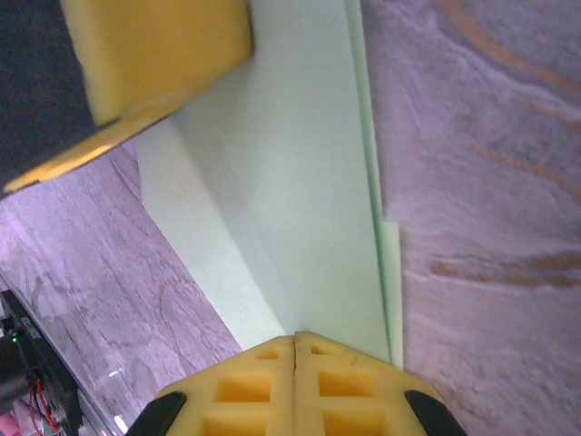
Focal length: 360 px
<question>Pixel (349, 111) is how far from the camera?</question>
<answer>Its depth is about 7 cm.</answer>
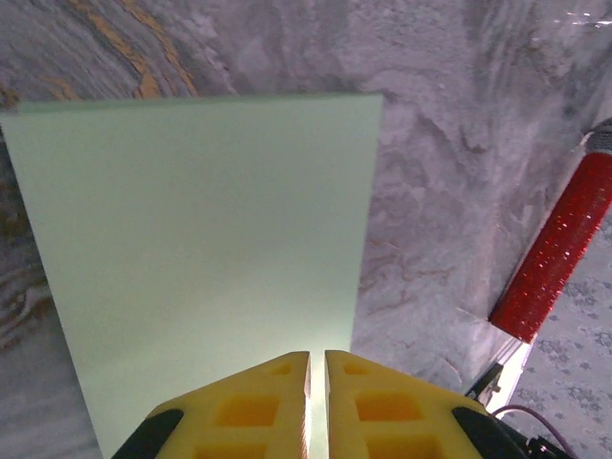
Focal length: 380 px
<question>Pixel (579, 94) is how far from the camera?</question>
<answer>Its depth is about 30 cm.</answer>
